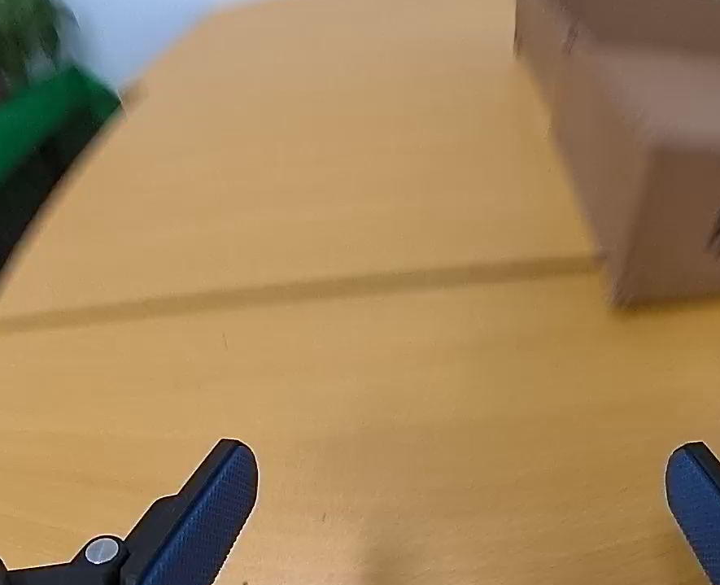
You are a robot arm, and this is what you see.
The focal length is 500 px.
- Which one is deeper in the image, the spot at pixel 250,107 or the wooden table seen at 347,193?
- the spot at pixel 250,107
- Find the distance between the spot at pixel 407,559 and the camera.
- about 6.0 in
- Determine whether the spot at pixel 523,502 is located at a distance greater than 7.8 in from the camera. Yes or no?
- no
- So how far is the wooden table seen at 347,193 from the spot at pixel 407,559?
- about 8.4 in
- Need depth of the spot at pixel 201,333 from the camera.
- about 9.6 in
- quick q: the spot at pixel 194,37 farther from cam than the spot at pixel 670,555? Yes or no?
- yes
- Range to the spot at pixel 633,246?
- about 6.9 in
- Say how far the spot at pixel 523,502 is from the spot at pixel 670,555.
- about 2.3 in
